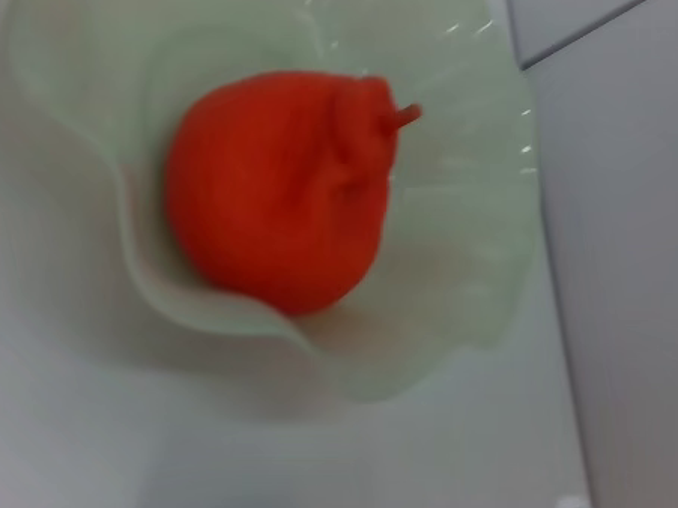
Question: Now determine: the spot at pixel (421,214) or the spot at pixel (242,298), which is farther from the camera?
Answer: My answer is the spot at pixel (421,214).

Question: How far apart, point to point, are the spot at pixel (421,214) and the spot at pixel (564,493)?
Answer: The distance is about 148 millimeters.

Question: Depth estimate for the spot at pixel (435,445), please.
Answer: It's roughly 368 millimeters from the lens.

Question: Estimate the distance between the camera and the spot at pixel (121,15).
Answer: Depth: 321 millimeters.

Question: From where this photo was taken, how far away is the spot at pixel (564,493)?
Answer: Maybe 411 millimeters.

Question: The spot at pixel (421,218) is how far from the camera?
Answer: It's roughly 370 millimeters from the lens.

